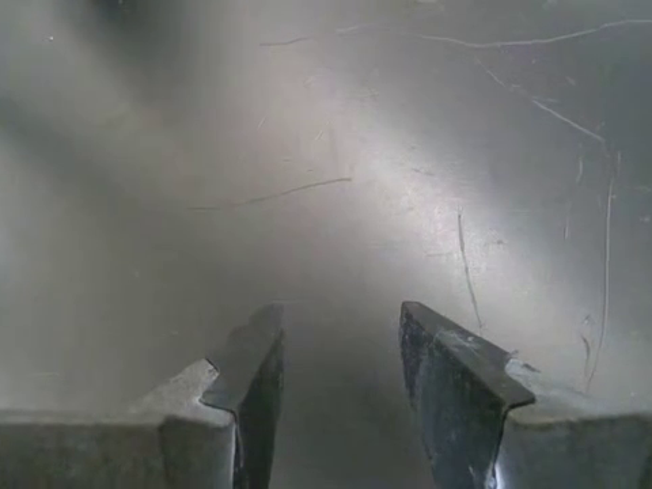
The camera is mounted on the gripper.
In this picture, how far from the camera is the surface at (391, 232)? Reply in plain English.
Relative to the camera, the surface at (391, 232) sits at a depth of 20 centimetres.
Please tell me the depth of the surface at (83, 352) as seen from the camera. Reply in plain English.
The distance from the camera to the surface at (83, 352) is 20 centimetres.
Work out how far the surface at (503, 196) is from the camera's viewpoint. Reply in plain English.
In this image, the depth of the surface at (503, 196) is roughly 20 centimetres.
